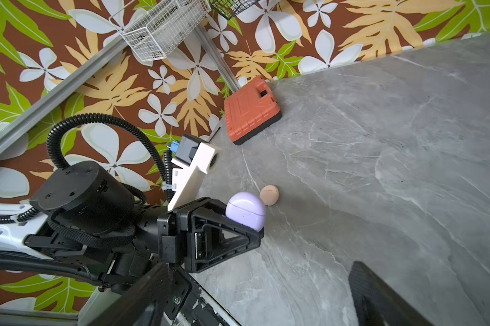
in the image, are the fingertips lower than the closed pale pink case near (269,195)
yes

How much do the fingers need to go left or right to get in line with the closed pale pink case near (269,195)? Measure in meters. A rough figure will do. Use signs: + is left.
-0.03

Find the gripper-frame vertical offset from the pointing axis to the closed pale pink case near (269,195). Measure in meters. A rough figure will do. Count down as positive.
0.17

